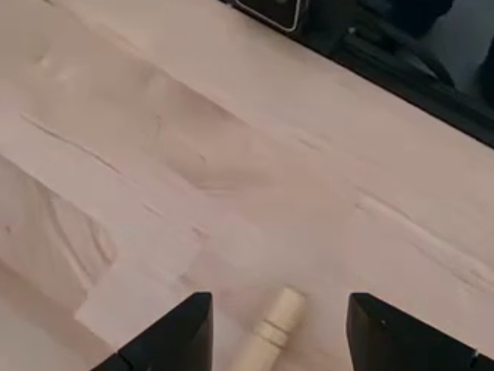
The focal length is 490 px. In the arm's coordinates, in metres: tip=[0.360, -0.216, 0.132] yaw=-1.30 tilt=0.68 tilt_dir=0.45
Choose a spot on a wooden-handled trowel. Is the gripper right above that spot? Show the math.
Wooden-handled trowel: at (251, 364)
Going straight down, the gripper lands at: (302, 361)
Gap right in the image ≈ -0.023 m
Gap up in the image ≈ -0.002 m
Image right, in the arm's axes = (cos(yaw), sin(yaw)) = (cos(-1.30), sin(-1.30)) = (0.267, -0.964)
Image up, in the arm's axes = (-sin(yaw), cos(yaw)) = (0.964, 0.267)
Move = gap right × image right + gap up × image up = -0.023 × (0.267, -0.964) + (-0.002) × (0.964, 0.267) = (-0.008, 0.022) m
Goal = tip + move = (0.360, -0.216) + (-0.008, 0.022) = (0.352, -0.194) m
Length of the move = √((-0.008)² + 0.022²) = 0.023 m
Lined up (within 0.02 m)? 0.023 ≥ 0.02, so no
